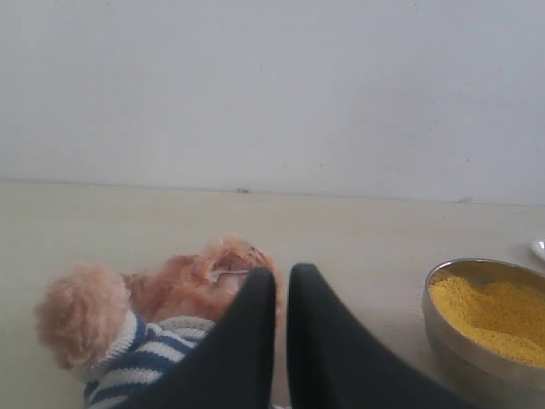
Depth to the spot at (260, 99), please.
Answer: Its depth is about 657 mm.
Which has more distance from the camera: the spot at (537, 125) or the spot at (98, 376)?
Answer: the spot at (537, 125)
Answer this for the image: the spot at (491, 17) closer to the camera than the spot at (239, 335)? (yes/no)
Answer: No
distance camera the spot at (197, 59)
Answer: Estimated at 626 mm.
